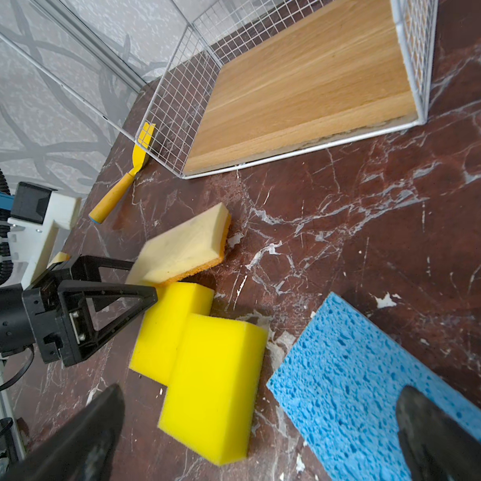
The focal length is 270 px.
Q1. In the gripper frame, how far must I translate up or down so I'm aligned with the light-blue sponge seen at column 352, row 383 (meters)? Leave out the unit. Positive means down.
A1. 0.051

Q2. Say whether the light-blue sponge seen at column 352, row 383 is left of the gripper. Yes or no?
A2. no

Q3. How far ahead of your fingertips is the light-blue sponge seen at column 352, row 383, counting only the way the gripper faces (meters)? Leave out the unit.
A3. 0.043

